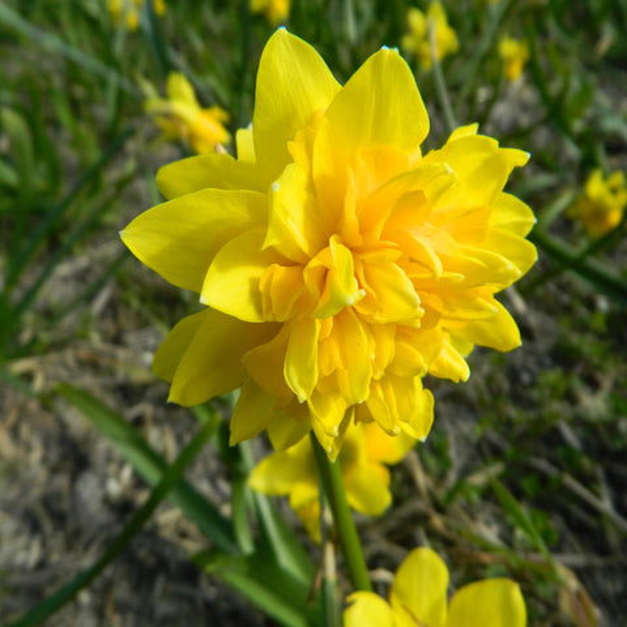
Can you estimate how wide the clump of yellow petals at (333, 252) actually is? A rough figure will do.
approx. 6 cm
How much distance lies between the clump of yellow petals at (333, 252) and the small yellow flower at bottom at (353, 466), point to point? A rough figure will do.
approx. 7 cm
Work out how far the clump of yellow petals at (333, 252) is from the camera's viewpoint. A rough figure will do.
approx. 12 cm
Who is nearer to the camera, the daffodil petal at (369, 120) or the green leaf at (153, 465)?
the daffodil petal
I'd like the distance from the camera to the small yellow flower at bottom at (353, 466). A rough figure will do.
approx. 17 cm
